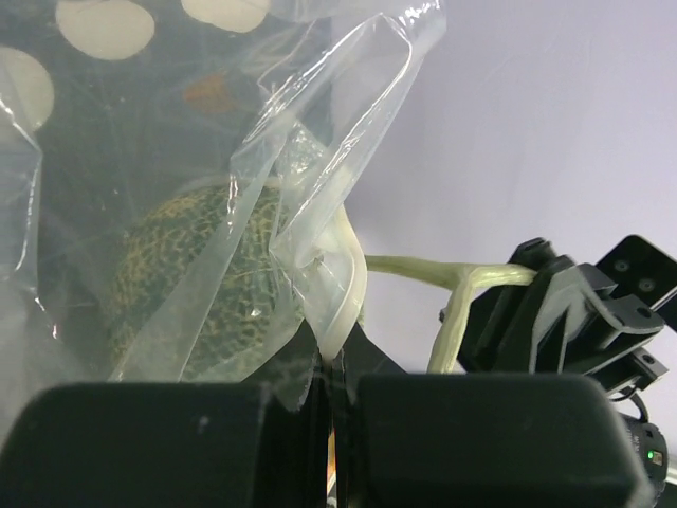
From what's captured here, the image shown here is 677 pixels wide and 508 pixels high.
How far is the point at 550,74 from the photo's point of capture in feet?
1.648

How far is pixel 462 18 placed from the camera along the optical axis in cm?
51.4

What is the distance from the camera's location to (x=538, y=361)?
197 mm

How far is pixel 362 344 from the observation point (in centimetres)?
9.8

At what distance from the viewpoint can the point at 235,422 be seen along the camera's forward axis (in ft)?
0.104

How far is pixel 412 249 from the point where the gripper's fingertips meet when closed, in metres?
0.559

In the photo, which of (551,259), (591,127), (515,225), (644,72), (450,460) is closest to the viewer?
(450,460)

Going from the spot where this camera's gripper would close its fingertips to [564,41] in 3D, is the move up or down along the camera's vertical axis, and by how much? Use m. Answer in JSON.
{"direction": "up", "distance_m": 0.270}

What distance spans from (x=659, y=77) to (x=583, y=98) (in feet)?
0.241

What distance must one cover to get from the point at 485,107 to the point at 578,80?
4.30 inches

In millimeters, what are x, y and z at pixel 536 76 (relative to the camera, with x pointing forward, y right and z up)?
(510, 244, 222)

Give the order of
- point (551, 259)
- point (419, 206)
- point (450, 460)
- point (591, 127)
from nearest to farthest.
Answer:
point (450, 460)
point (551, 259)
point (591, 127)
point (419, 206)

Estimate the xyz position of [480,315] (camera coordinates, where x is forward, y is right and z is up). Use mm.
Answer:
(211, 72, -30)

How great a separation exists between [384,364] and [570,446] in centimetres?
5.7

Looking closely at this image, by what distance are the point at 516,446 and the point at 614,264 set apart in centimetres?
28.1

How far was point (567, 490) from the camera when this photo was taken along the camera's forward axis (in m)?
0.029

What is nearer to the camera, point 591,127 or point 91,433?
point 91,433

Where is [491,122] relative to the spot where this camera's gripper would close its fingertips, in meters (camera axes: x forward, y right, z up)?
(0.405, 0.207, 0.198)

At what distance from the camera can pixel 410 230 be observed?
678mm

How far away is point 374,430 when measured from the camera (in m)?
0.033

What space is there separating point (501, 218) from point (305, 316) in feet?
1.801

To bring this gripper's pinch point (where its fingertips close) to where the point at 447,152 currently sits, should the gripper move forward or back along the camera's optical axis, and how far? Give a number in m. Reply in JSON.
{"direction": "forward", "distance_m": 0.447}

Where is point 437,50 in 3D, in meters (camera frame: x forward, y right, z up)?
(0.539, 0.128, 0.269)

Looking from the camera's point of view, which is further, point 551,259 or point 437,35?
point 437,35

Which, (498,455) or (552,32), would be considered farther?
(552,32)

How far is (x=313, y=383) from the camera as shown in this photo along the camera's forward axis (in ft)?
0.247
